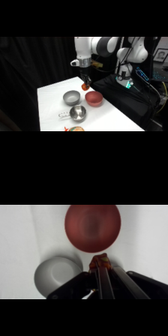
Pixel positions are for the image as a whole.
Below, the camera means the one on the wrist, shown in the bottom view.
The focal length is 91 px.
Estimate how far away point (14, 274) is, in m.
0.380
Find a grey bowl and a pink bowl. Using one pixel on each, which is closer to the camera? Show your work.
Grey bowl: pixel (56, 274), depth: about 37.8 cm
Pink bowl: pixel (92, 228), depth: about 34.0 cm
Depths: 34.0 < 37.8
Closer: pink bowl
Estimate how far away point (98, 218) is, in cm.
33.2
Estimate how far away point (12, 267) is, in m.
0.372
